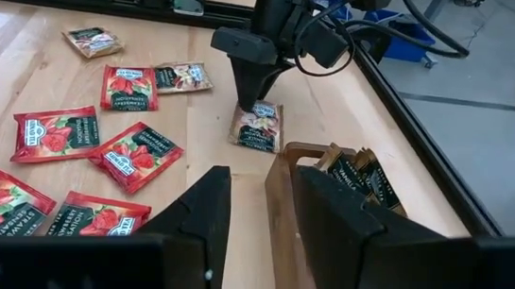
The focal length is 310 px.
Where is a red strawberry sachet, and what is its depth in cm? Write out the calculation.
Pixel: (93, 216)
Opposite edges: (58, 213), (149, 213)
Apparent size = 149 − 58 = 91 px
Real size ≈ 7.4 cm
Distance = focal length × real size / apparent size = 310 × 7.4 / 91 = 25.2 cm
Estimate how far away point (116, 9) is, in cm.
49.5
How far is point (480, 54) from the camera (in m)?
3.02
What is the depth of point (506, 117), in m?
2.21
